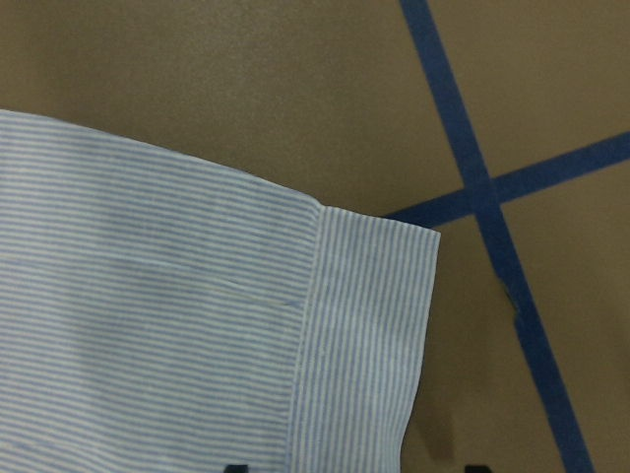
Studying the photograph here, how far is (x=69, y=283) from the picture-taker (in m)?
0.161

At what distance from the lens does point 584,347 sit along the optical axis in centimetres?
16.4

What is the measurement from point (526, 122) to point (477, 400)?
4.04 inches

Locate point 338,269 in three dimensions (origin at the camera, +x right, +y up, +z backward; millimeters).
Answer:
(8, -12, -161)

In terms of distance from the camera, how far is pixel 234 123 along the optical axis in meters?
0.168

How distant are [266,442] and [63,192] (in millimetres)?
114

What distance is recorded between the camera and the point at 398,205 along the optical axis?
166mm

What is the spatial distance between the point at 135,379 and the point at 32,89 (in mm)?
114

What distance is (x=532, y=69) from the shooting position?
0.553ft

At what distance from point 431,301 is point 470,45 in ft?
0.313

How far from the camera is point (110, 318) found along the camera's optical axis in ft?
0.526

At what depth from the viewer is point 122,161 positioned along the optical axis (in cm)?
16.5

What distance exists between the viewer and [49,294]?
161mm

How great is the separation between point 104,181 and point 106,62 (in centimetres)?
4.5

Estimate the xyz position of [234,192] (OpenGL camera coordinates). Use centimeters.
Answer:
(-2.9, 1.5, -16.4)

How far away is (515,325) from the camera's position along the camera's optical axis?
16.4 cm

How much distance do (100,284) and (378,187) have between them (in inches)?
4.14

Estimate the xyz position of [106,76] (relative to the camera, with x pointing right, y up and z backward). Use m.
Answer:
(-0.078, 0.059, -0.169)
